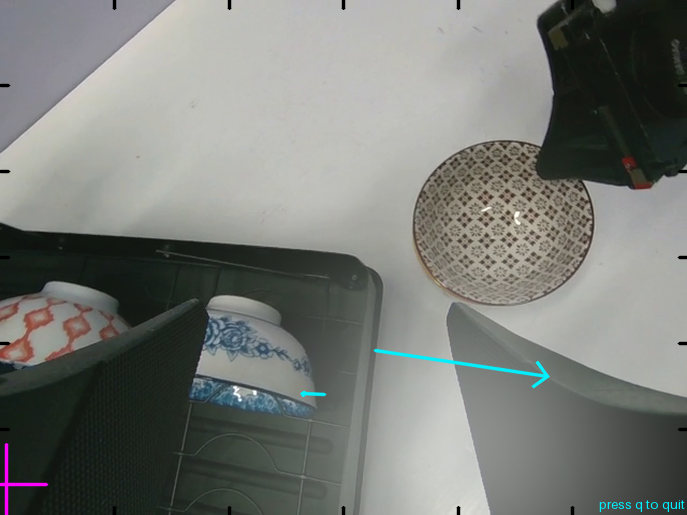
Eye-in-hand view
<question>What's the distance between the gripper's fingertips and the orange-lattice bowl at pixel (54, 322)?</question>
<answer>~19.5 cm.</answer>
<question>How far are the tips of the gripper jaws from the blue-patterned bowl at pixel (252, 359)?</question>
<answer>~8.6 cm.</answer>
